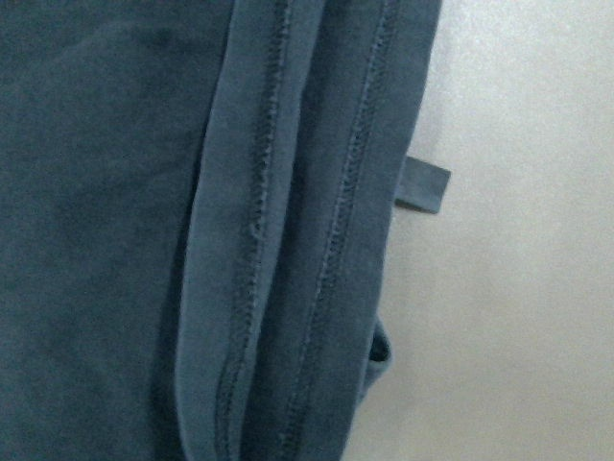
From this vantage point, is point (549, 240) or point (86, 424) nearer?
point (86, 424)

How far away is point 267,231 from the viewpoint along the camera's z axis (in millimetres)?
143

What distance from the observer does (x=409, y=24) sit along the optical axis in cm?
15.2

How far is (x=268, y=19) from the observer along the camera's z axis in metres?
0.15

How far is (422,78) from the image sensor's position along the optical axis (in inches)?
6.05

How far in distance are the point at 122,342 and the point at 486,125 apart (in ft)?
0.49

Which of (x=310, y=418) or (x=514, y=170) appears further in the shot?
(x=514, y=170)

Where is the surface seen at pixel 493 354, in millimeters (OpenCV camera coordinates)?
(69, 47, 166)

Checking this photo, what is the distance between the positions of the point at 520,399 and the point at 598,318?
0.143 ft

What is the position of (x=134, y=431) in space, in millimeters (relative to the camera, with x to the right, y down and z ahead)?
(-57, 67, 146)

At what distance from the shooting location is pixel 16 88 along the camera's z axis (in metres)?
0.14

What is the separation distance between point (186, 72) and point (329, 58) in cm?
4.8

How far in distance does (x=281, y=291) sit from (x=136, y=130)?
0.233 feet

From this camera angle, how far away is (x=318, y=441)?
142 millimetres

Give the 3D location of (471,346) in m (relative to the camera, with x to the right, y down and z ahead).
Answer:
(0.061, 0.044, 0.165)

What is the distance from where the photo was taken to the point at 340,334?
143mm

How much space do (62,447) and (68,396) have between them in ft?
0.06

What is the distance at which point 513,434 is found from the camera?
167 millimetres

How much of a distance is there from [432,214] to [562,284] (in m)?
0.06

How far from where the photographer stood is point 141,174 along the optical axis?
5.72 inches
